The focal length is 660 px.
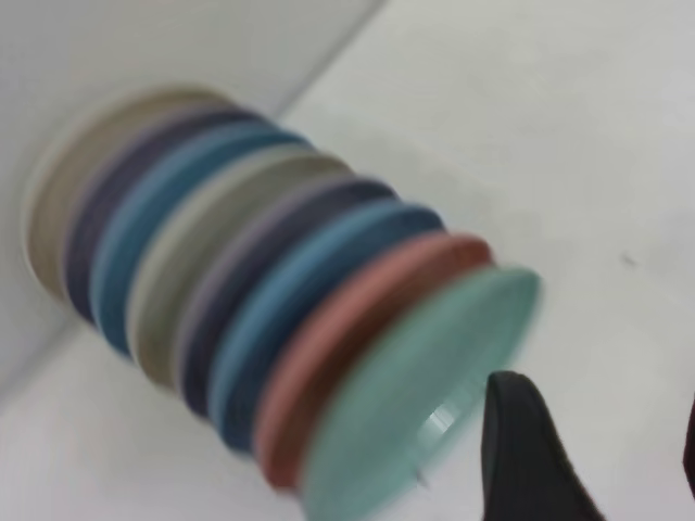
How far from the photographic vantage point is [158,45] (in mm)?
473

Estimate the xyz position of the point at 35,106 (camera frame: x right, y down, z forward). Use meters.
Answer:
(-0.205, -0.104, 0.432)

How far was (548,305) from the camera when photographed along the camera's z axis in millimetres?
513

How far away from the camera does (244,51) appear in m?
0.538

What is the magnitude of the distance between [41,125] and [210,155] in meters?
0.142

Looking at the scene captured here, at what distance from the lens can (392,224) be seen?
1.166 ft

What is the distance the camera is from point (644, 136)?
1.804 feet

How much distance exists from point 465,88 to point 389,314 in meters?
0.342

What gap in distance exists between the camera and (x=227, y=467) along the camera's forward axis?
517mm

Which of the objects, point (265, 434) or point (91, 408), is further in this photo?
point (91, 408)

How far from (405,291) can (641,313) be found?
251mm

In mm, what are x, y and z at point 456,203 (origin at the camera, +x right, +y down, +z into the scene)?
(86, -55, 563)

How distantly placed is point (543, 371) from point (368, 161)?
237 millimetres

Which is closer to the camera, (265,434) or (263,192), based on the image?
(265,434)

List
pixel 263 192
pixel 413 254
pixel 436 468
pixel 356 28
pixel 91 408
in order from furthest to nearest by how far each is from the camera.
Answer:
pixel 356 28
pixel 91 408
pixel 436 468
pixel 263 192
pixel 413 254

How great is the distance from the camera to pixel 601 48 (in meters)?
0.591

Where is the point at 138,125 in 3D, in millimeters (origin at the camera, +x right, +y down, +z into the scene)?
(-131, -87, 407)

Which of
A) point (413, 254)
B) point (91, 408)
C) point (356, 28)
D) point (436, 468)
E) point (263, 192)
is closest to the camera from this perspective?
point (413, 254)

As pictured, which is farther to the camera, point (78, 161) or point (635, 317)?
point (635, 317)

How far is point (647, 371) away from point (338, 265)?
0.272m

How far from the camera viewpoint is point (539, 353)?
501 mm

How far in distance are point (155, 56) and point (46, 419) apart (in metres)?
0.316

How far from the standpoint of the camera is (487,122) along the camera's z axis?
0.586 metres
